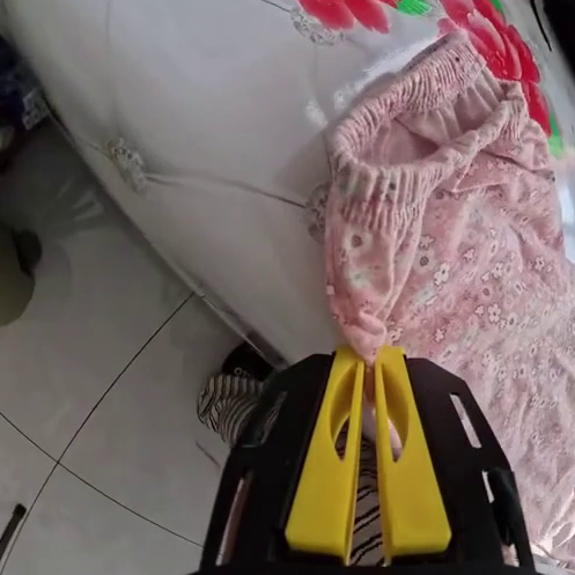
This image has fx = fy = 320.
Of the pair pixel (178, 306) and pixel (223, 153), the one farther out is pixel (178, 306).
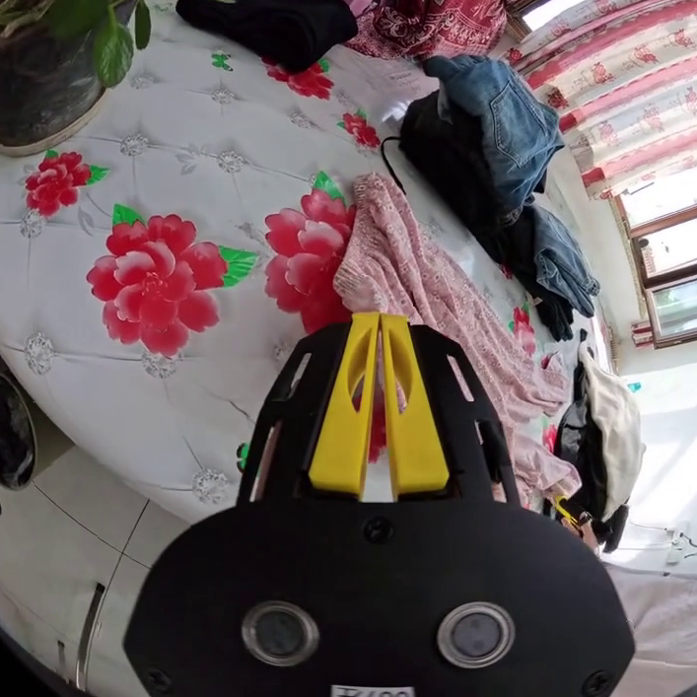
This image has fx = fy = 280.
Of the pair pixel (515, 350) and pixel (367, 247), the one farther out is pixel (515, 350).
